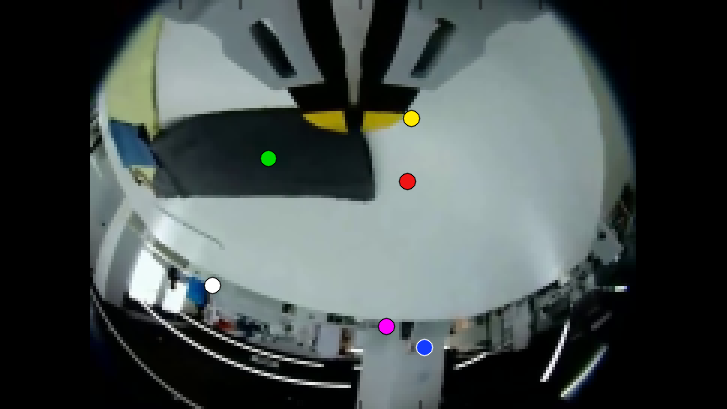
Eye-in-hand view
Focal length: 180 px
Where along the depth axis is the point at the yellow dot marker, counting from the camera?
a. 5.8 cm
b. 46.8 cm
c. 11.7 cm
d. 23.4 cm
c
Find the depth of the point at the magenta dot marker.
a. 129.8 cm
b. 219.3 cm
b
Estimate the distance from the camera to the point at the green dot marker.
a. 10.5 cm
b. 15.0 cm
b
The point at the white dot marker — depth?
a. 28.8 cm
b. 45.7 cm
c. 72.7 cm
c
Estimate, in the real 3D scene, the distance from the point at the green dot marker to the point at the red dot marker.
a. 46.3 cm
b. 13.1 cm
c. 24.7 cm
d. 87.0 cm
b
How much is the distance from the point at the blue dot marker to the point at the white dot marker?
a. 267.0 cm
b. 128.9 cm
a
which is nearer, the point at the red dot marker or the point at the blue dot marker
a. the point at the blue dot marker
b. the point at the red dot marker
b
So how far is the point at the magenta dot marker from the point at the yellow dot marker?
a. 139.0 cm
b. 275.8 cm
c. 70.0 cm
b
